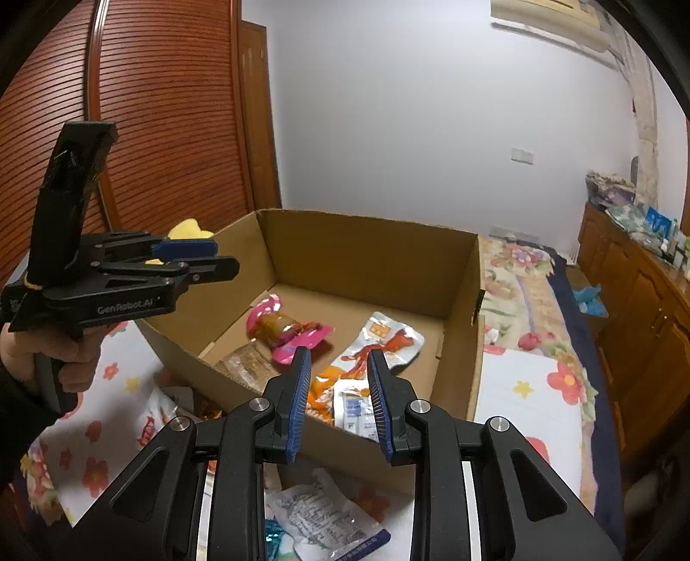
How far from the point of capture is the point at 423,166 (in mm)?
1686

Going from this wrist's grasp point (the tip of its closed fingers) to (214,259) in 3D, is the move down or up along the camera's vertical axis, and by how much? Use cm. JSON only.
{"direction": "up", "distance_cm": 5.4}

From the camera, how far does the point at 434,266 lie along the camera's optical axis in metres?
0.290

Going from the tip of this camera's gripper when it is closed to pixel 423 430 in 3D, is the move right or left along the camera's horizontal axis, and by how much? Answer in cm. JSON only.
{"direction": "right", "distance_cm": 2.5}

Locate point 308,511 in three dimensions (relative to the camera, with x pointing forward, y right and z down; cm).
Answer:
(14.2, -2.1, 16.5)

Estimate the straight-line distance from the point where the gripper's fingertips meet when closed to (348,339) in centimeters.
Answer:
18.3

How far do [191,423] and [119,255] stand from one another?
0.538 feet

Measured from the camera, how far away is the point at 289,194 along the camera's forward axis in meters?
2.280

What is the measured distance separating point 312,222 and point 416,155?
1.678 meters

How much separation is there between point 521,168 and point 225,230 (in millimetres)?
1892

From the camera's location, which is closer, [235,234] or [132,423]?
[132,423]

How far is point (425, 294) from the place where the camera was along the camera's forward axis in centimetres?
31.5

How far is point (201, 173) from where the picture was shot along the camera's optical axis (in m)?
0.906

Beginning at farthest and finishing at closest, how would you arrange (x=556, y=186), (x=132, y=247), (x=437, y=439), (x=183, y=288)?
(x=556, y=186), (x=132, y=247), (x=183, y=288), (x=437, y=439)

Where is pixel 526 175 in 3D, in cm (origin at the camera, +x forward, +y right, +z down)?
(137.4, 129.7, -75.5)

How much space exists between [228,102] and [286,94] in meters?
1.121

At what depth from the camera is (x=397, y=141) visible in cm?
166.2

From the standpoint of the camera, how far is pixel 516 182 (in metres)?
1.438

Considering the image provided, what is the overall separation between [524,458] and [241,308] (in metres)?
0.363

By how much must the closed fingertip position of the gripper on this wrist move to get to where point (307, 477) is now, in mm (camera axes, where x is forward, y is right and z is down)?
(49, -27, 124)

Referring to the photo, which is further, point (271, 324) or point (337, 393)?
point (271, 324)

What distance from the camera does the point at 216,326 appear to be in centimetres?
32.1

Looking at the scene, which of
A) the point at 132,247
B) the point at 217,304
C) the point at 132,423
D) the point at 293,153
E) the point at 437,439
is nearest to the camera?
the point at 437,439

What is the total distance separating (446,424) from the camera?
0.220ft

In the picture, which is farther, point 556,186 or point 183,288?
point 556,186

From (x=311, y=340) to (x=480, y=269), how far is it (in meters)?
0.180

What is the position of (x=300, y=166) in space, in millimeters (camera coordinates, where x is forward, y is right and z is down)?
(2080, -313, -1006)
